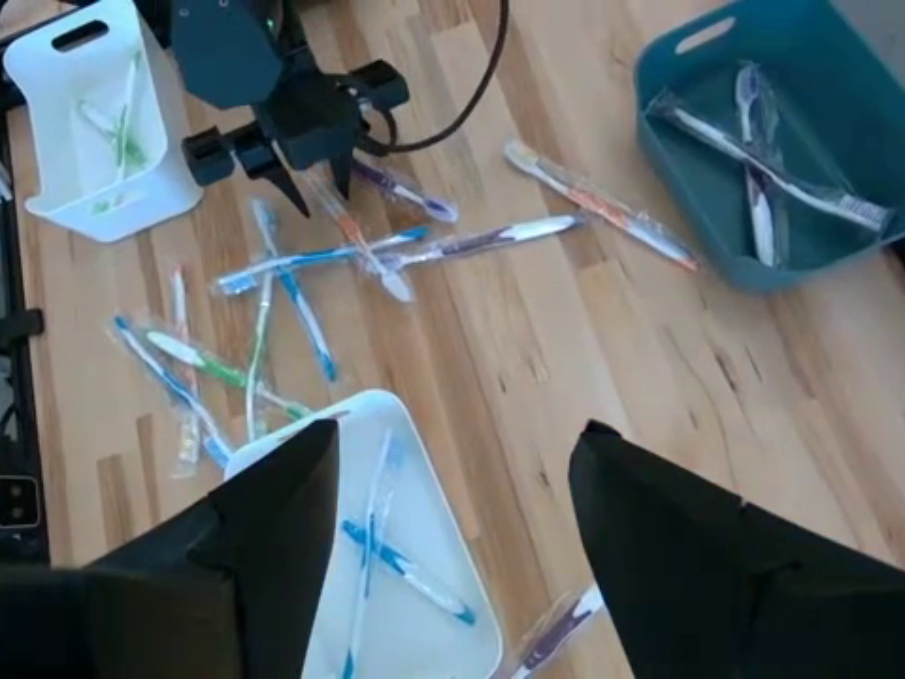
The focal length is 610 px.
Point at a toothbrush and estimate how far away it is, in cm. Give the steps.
Location: (572, 185)
Opposite edges: (506, 146), (697, 260)
Size in the image = sqrt((697 - 506)^2 + (260 - 146)^2) = 222 px
True size: about 18.2 cm
Distance from the camera = focal length * true size / size in the image = 610 * 18.2 / 222 = 50.0 cm
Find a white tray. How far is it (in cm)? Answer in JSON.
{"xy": [421, 644], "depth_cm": 44.4}
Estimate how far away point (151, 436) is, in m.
0.532
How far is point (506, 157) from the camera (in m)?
0.533
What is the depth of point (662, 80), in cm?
48.1
